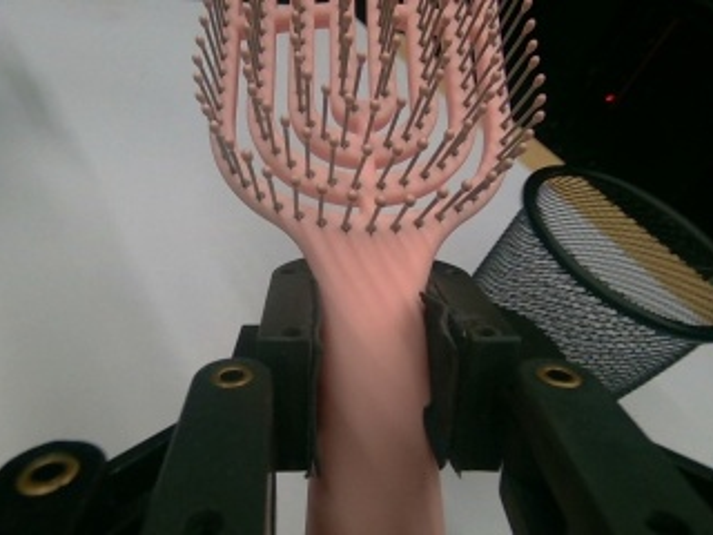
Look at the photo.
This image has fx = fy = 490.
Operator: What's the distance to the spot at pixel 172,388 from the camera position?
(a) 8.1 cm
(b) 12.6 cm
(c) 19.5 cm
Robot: (c) 19.5 cm
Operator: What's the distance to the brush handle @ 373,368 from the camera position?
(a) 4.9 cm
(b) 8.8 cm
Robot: (b) 8.8 cm
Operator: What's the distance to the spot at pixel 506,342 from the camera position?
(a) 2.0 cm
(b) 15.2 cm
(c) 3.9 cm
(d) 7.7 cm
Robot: (d) 7.7 cm
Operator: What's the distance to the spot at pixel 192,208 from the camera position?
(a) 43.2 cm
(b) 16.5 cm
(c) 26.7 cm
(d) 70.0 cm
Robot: (c) 26.7 cm
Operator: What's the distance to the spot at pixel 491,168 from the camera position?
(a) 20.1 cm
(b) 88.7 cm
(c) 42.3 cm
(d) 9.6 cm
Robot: (d) 9.6 cm
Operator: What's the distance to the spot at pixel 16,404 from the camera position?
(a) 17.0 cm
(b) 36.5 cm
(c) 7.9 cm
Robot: (a) 17.0 cm
